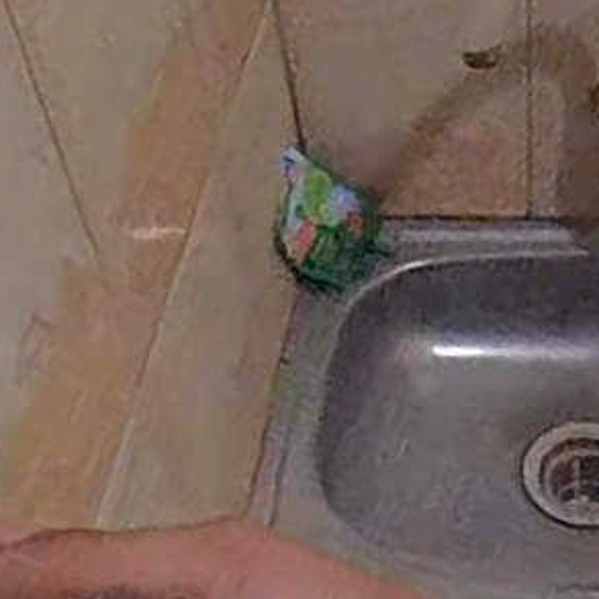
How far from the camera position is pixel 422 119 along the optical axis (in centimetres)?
97.8

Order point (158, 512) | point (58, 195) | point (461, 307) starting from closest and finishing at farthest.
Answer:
1. point (58, 195)
2. point (158, 512)
3. point (461, 307)

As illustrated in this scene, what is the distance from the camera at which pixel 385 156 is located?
1.004 metres

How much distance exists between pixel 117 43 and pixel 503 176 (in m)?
0.480

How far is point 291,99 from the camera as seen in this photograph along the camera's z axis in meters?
0.970

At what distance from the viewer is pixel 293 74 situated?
37.65 inches

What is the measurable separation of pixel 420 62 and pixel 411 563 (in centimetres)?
39.9

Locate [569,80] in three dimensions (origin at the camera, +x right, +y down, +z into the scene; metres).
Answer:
(0.218, -0.177, 0.919)

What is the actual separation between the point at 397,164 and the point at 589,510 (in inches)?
13.52

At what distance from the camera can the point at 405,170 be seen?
1.012 m

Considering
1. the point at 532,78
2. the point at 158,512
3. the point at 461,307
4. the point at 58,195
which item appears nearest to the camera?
the point at 58,195

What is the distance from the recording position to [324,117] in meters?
0.984

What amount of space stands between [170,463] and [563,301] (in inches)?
16.95

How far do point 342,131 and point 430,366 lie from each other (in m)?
0.225

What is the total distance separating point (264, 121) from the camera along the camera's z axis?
0.978m

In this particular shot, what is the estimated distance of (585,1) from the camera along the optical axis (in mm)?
858

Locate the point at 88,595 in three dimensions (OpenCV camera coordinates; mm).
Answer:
(-44, 62, 251)

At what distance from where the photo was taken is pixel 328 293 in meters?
1.017

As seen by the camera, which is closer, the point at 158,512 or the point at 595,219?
the point at 158,512

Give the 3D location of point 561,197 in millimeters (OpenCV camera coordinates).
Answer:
(228, -89, 996)

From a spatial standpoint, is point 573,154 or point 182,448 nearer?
point 182,448

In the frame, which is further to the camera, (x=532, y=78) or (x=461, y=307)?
(x=461, y=307)

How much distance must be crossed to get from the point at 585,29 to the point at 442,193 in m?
0.205
